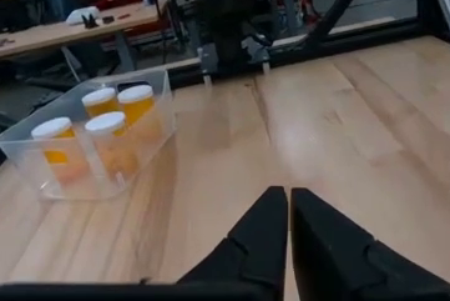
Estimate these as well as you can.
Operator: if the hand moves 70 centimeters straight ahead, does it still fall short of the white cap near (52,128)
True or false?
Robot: False
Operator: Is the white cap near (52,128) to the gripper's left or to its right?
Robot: Confirmed: left.
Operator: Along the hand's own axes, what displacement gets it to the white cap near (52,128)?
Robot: It's 25.1 centimeters to the left, 9.2 centimeters down and 35.0 centimeters forward in the gripper's frame.
